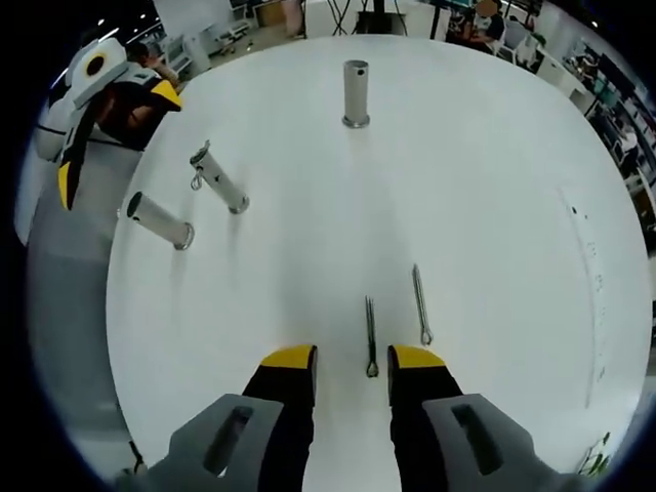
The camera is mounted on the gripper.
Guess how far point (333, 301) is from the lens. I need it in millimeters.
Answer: Approximately 133 millimeters
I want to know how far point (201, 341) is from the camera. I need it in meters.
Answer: Approximately 0.127 meters
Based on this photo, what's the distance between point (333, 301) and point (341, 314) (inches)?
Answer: Approximately 0.4 inches
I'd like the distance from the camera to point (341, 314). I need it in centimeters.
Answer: Approximately 13.0 centimeters
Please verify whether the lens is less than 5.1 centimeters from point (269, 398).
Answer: No
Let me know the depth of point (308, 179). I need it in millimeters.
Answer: Approximately 163 millimeters
